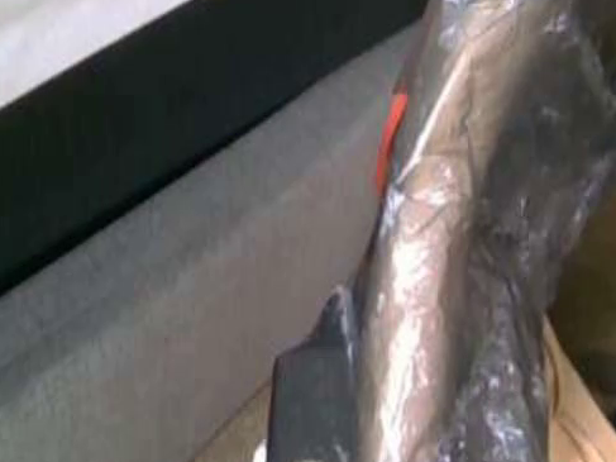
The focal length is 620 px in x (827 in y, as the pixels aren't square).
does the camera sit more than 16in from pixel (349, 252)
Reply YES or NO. YES
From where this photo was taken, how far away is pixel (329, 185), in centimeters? 42.5cm
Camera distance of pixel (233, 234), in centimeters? 35.3cm
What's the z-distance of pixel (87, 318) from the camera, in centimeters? 29.3cm
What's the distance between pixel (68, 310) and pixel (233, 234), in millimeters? 98mm
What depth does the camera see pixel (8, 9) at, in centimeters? 15.4cm
